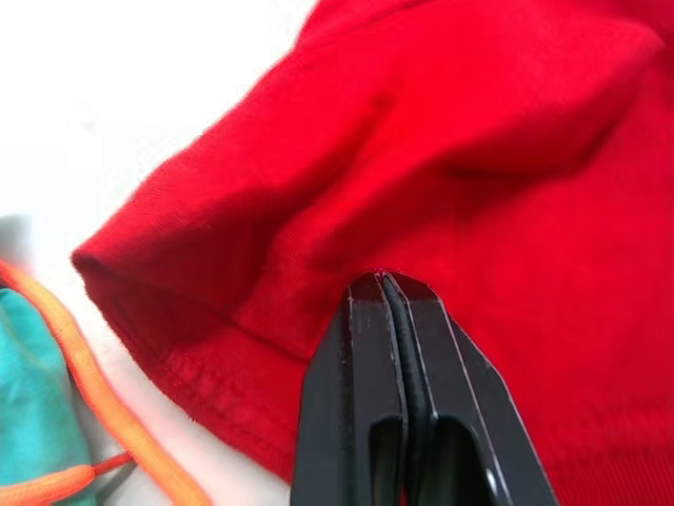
The scene depth at point (156, 222) is 7 cm.
For point (325, 356) versus point (449, 280), closer to the camera is point (325, 356).
The depth of point (361, 367) is 6 cm.
The distance between the lens and point (275, 159) is 9 cm.
